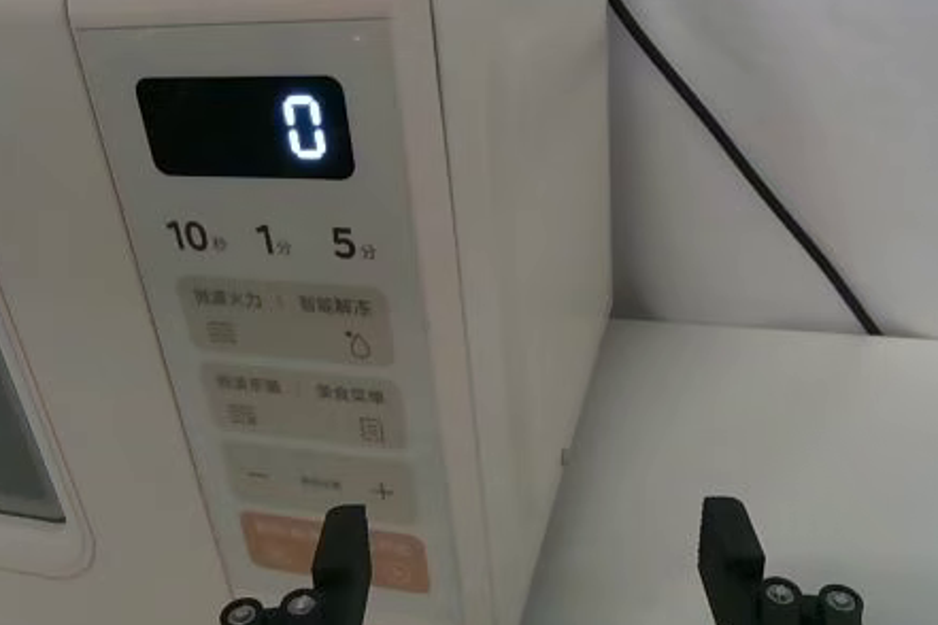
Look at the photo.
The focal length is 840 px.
Prompt: what is distance between the button near (x=247, y=317) and the display near (x=209, y=126)
Response: 5.1 centimeters

Prompt: Is the breadth of the display near (x=209, y=126) smaller than 1 centimeter?
Response: no

